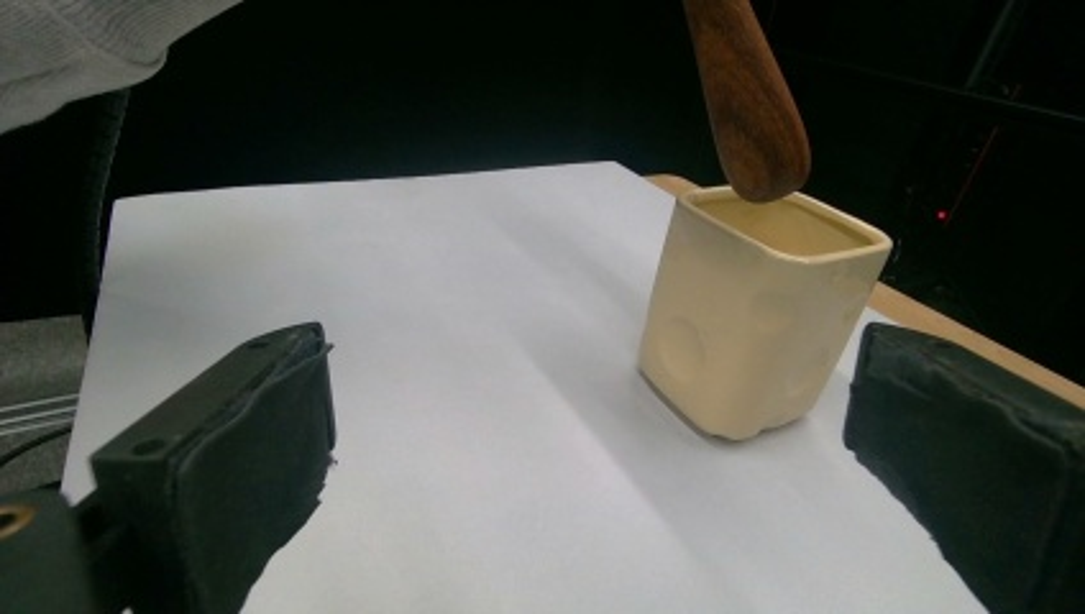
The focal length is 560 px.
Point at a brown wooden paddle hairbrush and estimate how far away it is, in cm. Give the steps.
Pixel: (763, 147)
Endpoints: (708, 105), (787, 85)
Size in the image = sqrt((787 - 708)^2 + (105 - 85)^2) = 81 px
Actual size: about 2.8 cm
Depth = focal length * actual size / size in the image = 560 * 2.8 / 81 = 19.4 cm
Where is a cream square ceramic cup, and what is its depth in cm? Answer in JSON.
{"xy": [771, 267], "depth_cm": 22.9}
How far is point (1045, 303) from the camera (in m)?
1.320
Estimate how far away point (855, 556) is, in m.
0.234
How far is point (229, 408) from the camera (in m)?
0.065
